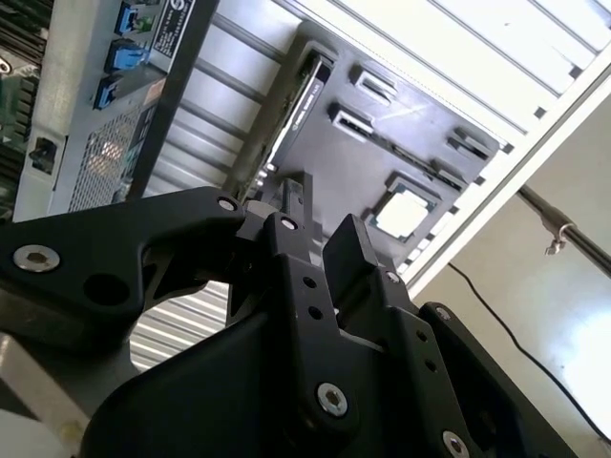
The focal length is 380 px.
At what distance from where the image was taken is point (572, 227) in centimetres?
50.1

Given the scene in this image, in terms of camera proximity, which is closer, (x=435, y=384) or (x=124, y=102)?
(x=435, y=384)

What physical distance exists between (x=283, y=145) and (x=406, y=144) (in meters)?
0.14

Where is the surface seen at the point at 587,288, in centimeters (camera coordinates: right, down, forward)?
(120.4, 25.7, 159.0)

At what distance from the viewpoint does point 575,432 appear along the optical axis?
84.64 inches

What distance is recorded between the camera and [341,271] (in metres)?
0.14

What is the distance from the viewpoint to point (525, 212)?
4.487 ft

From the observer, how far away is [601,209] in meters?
1.37

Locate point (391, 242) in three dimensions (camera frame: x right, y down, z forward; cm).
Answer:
(9.6, 1.6, 41.4)

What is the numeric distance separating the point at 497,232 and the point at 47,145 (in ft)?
4.90

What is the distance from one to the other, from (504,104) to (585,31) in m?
0.08

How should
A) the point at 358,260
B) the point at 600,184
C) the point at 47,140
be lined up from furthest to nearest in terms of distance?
1. the point at 600,184
2. the point at 47,140
3. the point at 358,260

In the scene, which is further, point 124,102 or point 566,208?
point 566,208

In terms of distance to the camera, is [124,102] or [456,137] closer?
[124,102]

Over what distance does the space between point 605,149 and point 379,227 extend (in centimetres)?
128.6

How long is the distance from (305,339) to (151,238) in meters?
0.04

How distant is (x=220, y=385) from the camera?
6.3cm

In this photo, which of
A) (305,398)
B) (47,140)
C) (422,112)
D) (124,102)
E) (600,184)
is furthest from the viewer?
(600,184)

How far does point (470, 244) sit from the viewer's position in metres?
1.44

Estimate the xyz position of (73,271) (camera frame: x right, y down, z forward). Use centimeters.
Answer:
(-4.0, 0.8, 6.5)

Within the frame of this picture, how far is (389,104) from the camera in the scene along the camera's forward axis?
0.32 meters

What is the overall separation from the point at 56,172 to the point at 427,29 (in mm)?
293

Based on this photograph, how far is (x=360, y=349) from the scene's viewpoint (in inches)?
3.36
